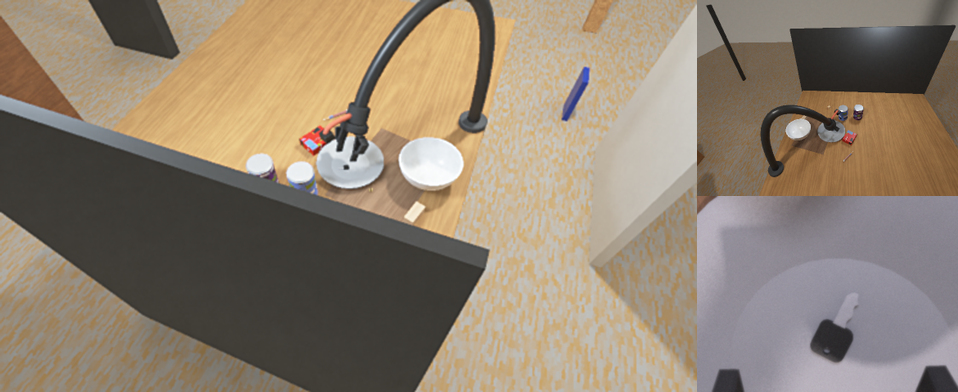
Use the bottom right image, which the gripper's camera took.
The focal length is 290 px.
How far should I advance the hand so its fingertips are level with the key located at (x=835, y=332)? Approx. 1.6 inches.
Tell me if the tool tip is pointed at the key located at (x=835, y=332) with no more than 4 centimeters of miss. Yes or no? yes
